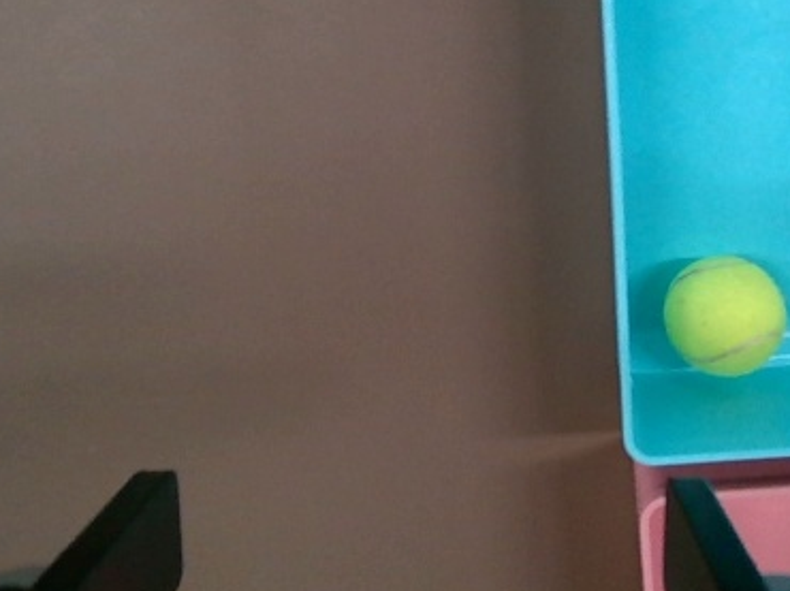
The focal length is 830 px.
[request] 0.1 metres: is the ball @ <722, 308> wider than that? (yes/no)
[reply] no
